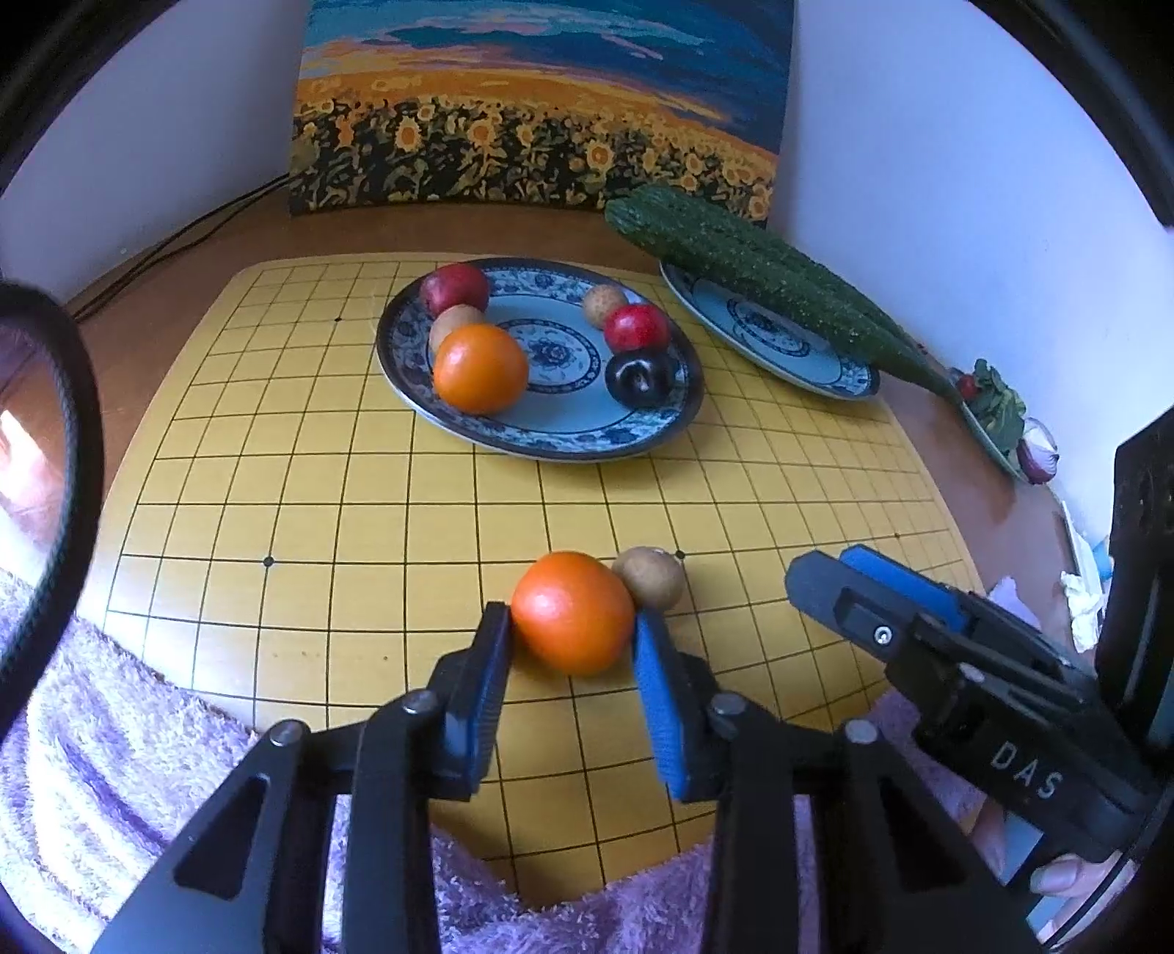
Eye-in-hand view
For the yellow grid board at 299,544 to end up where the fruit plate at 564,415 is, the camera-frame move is 0.086 m to the right, 0.048 m up and 0.052 m forward.
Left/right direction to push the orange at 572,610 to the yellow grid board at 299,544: left.
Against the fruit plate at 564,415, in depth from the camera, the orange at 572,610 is closer.
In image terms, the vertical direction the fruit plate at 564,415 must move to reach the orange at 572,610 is down.
